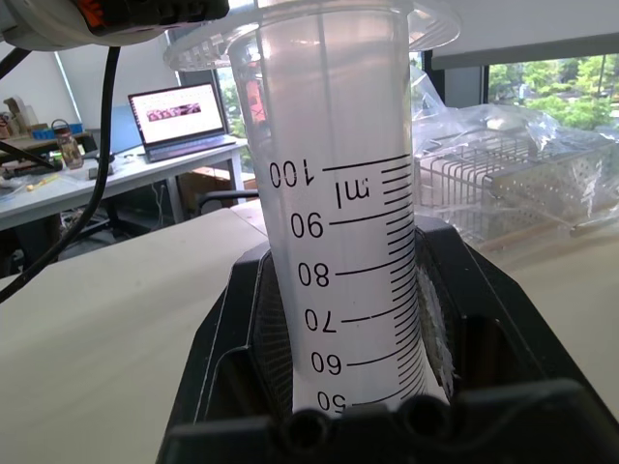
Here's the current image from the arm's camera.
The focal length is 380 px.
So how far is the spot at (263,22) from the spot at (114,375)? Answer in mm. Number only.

279

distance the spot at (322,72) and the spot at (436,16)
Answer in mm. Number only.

26

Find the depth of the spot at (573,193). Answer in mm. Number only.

325

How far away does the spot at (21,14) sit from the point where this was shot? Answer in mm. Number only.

142

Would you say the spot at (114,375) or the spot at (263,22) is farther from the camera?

spot at (114,375)

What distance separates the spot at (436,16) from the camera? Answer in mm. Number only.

71

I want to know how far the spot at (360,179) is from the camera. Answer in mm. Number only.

68

